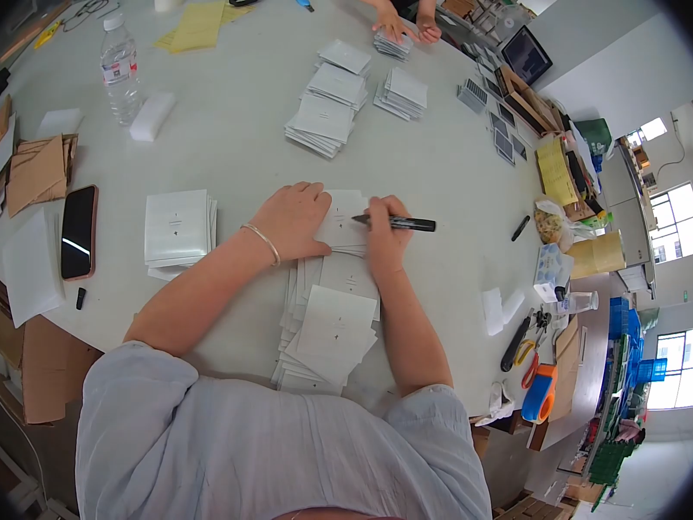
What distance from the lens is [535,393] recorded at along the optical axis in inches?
19.26

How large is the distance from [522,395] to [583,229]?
0.511 meters

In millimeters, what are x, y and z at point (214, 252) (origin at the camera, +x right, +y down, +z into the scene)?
(-145, -8, 269)

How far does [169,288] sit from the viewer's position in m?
0.252

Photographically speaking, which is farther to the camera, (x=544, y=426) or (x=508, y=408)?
(x=544, y=426)

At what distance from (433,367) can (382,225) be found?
8.52 inches

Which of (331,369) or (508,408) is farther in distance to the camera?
(508,408)

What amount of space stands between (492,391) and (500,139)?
0.693 meters

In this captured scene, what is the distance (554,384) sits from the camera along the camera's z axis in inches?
19.07

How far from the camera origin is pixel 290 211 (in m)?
0.297

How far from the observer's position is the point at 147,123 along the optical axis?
0.312m

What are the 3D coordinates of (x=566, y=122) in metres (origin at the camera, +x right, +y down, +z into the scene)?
(1.007, -0.624, 0.776)

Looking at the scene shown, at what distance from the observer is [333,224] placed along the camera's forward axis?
1.279ft

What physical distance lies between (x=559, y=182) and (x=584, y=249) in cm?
22.8

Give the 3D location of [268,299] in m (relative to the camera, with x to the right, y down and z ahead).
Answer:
(-0.111, 0.056, 0.364)

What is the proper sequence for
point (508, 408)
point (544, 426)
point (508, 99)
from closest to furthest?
point (508, 408), point (544, 426), point (508, 99)

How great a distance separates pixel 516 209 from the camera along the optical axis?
60.9 centimetres

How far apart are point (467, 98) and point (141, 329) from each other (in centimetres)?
88.9

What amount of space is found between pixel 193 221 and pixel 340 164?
0.259m

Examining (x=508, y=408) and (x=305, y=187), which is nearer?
(x=305, y=187)

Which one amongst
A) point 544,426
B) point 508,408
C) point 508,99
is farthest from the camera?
point 508,99

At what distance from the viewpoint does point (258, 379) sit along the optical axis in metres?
0.335

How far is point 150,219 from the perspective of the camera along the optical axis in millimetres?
278
